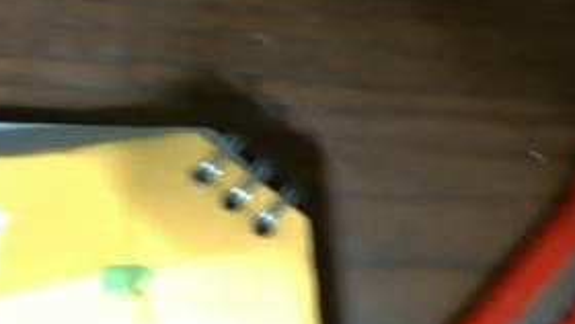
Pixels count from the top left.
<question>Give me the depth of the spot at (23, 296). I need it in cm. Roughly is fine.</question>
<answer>14</answer>
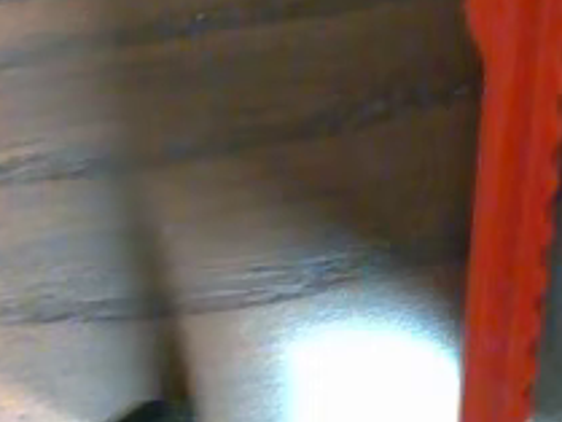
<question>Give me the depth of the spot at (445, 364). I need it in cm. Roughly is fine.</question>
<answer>10</answer>
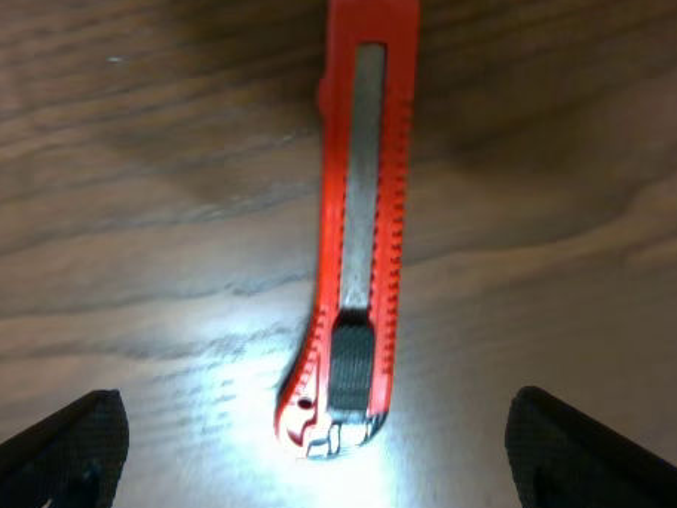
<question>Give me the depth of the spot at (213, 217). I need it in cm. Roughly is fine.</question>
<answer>15</answer>
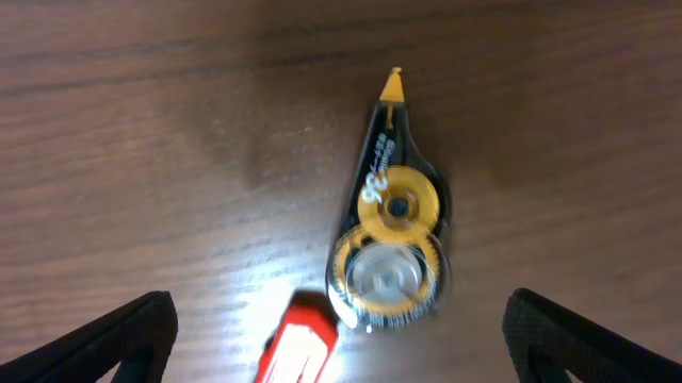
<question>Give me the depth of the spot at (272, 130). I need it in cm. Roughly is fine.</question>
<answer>13</answer>
